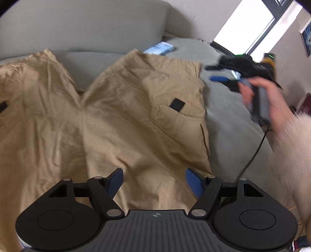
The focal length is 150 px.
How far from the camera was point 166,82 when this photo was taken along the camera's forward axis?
0.337 meters

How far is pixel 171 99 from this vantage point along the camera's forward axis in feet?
1.047

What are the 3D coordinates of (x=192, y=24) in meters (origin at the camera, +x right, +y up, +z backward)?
(0.168, 0.541, -0.533)

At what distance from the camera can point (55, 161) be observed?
163mm

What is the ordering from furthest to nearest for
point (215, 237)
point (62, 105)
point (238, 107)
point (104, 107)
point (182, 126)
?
point (238, 107)
point (182, 126)
point (104, 107)
point (62, 105)
point (215, 237)

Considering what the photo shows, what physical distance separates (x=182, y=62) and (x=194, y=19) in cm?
37.7

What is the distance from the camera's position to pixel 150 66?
36.8cm

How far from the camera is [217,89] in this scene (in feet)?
1.127

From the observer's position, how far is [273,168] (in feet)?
0.905

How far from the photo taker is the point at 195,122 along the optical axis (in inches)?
11.10

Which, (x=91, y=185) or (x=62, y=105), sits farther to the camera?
(x=62, y=105)

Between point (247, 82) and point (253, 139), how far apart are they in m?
0.135

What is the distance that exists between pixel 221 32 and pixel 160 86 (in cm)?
76.2

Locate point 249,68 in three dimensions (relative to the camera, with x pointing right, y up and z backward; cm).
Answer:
(19.9, 14.6, -24.3)

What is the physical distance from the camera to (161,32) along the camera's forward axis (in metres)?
0.433

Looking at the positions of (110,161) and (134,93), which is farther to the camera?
(134,93)

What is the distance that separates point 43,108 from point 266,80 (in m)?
0.434

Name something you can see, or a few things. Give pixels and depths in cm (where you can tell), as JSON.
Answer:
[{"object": "bright window", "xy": [251, 27]}, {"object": "grey upholstered sofa", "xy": [78, 25], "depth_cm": 30.7}, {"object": "light blue packet", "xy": [159, 48], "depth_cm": 42.2}]
